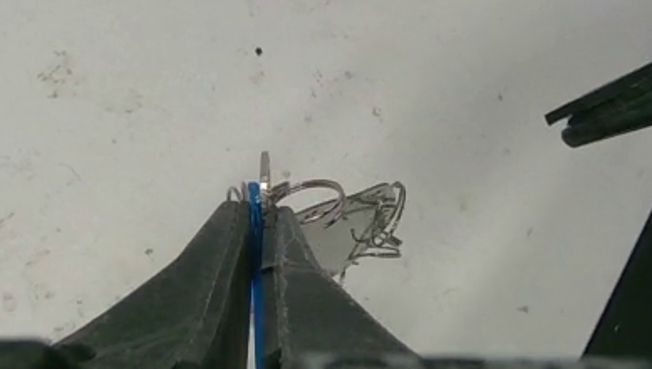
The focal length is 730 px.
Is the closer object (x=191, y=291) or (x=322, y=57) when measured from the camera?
(x=191, y=291)

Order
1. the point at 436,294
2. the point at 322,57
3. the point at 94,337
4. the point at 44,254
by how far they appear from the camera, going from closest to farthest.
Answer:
1. the point at 94,337
2. the point at 44,254
3. the point at 436,294
4. the point at 322,57

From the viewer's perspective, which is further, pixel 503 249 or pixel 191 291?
pixel 503 249

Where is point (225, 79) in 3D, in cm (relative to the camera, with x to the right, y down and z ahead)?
(-6.6, -6.8, 46.7)

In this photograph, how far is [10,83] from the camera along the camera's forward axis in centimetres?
43.9

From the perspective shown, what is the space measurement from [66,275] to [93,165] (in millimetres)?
70

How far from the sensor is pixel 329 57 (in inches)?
19.30

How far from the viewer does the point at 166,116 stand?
0.45 m

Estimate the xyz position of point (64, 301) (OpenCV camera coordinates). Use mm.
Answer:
(-137, 61, 376)

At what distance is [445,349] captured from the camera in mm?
400

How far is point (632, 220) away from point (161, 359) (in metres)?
0.44

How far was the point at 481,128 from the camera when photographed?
0.48 metres

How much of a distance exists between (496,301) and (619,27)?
0.26 metres

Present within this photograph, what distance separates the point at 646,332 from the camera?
0.42 m

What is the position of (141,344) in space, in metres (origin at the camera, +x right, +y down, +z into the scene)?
(-0.019, 0.017, 0.076)

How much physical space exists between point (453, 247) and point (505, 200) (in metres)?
0.05

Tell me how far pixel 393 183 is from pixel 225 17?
6.56 inches

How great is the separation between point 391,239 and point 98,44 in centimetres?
22.8

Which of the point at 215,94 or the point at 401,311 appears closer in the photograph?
the point at 401,311

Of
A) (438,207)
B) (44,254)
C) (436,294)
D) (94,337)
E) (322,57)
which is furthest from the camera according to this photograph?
(322,57)

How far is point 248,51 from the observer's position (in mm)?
483

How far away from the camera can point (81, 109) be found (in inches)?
17.22

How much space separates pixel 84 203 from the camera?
0.41 m
